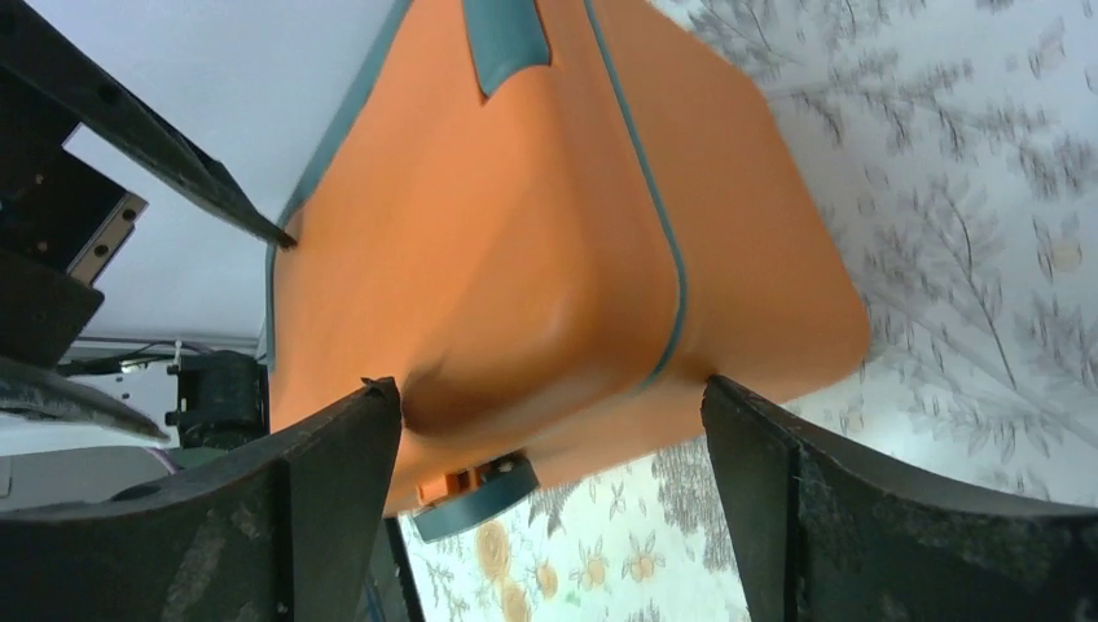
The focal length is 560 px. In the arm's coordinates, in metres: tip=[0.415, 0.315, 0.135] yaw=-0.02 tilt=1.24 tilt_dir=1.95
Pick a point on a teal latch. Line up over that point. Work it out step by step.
Teal latch: at (509, 44)
Spot straight below the gripper: (551, 386)
Error right in the picture ≈ 0.018 m (as if seen from straight overhead; perspective puts the point's pixel left of the landing spot)
Error up in the picture ≈ 0.078 m
Picture right, in the arm's axes = (cos(yaw), sin(yaw)) = (cos(-0.02), sin(-0.02)) = (1.000, -0.020)
Picture up, in the arm's axes = (-sin(yaw), cos(yaw)) = (0.020, 1.000)
Move = error right × picture right + error up × picture up = 0.018 × (1.000, -0.020) + 0.078 × (0.020, 1.000) = (0.020, 0.078) m
New position = tip + move = (0.415, 0.315) + (0.020, 0.078) = (0.435, 0.393) m
Length of the move = √(0.020² + 0.078²) = 0.081 m
Lined up to begin with (within 0.02 m)? 0.081 ≥ 0.02, so no
